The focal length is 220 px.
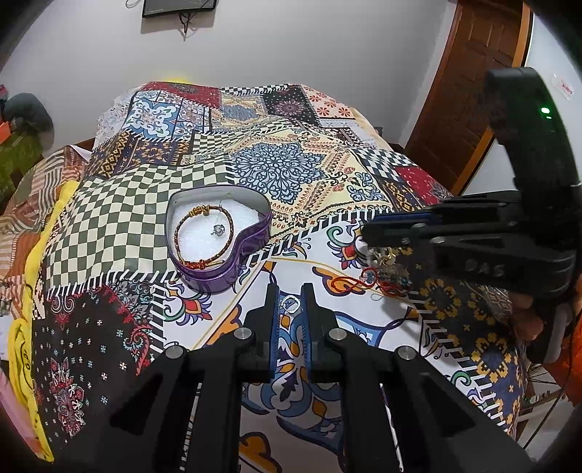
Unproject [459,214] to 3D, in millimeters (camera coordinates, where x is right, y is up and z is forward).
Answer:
(117, 14, 123)

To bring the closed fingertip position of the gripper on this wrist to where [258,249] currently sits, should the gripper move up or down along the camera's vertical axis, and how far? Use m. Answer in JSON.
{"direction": "up", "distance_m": 0.021}

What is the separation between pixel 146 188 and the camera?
0.751 feet

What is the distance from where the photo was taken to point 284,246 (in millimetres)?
200

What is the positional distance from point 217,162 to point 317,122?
429 millimetres

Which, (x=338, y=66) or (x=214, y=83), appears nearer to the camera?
(x=214, y=83)

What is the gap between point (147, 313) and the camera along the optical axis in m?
0.141

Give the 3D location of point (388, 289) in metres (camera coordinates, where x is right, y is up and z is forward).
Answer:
(0.073, -0.042, 0.156)

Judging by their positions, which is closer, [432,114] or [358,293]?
[358,293]

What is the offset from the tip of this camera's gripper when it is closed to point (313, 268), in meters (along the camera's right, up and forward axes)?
(0.016, 0.009, 0.035)

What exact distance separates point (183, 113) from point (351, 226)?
45.1cm

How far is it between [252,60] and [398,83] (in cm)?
124.9

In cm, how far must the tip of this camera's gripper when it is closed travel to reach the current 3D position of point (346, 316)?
4.2

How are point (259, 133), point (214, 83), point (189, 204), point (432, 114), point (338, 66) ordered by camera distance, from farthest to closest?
point (432, 114)
point (338, 66)
point (214, 83)
point (259, 133)
point (189, 204)

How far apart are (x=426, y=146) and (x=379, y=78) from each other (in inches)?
30.10

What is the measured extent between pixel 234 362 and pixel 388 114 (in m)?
2.166

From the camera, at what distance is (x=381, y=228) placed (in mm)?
145

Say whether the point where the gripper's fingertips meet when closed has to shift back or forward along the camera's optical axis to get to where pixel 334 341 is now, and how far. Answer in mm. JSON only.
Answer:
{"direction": "back", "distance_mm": 56}

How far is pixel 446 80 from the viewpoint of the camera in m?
1.257

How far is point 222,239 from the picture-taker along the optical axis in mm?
181

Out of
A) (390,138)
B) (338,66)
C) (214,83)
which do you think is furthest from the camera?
(390,138)

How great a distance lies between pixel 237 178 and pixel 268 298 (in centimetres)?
18.9

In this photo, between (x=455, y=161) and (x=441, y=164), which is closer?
(x=455, y=161)

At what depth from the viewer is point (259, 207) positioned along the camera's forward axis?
0.675 feet

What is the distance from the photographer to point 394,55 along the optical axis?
1.203 m

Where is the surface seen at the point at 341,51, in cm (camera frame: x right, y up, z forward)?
(33.6, 124.5, 112.1)

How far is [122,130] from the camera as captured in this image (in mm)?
301
